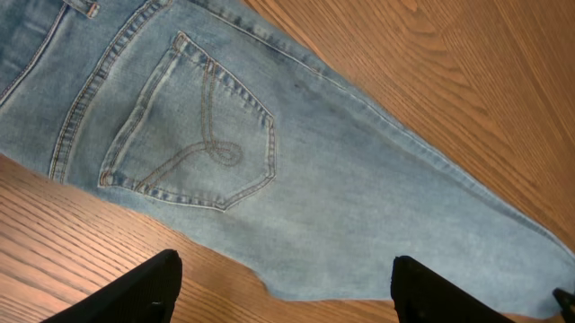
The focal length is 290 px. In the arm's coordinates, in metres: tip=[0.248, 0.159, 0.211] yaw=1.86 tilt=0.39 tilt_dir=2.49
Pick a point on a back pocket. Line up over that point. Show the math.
Back pocket: pixel (190, 156)
Going straight down, the gripper lands at: (218, 147)
Error right in the picture ≈ -0.027 m
Error up in the picture ≈ -0.008 m
Picture right, in the arm's axes = (cos(yaw), sin(yaw)) = (cos(1.86), sin(1.86)) = (-0.285, 0.958)
Picture up, in the arm's axes = (-sin(yaw), cos(yaw)) = (-0.958, -0.285)
Move = error right × picture right + error up × picture up = -0.027 × (-0.285, 0.958) + (-0.008) × (-0.958, -0.285) = (0.015, -0.024) m
Goal = tip + move = (0.248, 0.159) + (0.015, -0.024) = (0.263, 0.135) m
Distance to move = √(0.015² + (-0.024)²) = 0.028 m
Lined up before moving (within 0.02 m)? 0.028 ≥ 0.02, so no
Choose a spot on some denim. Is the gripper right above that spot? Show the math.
Denim: pixel (174, 110)
Going straight down, the gripper lands at: (218, 147)
Error right in the picture ≈ -0.040 m
Error up in the picture ≈ 0.038 m
Picture right, in the arm's axes = (cos(yaw), sin(yaw)) = (cos(1.86), sin(1.86)) = (-0.285, 0.958)
Picture up, in the arm's axes = (-sin(yaw), cos(yaw)) = (-0.958, -0.285)
Move = error right × picture right + error up × picture up = -0.040 × (-0.285, 0.958) + 0.038 × (-0.958, -0.285) = (-0.025, -0.049) m
Goal = tip + move = (0.248, 0.159) + (-0.025, -0.049) = (0.223, 0.110) m
Distance to move = √((-0.025)² + (-0.049)²) = 0.055 m
Lined up (within 0.02 m)? 0.055 ≥ 0.02, so no
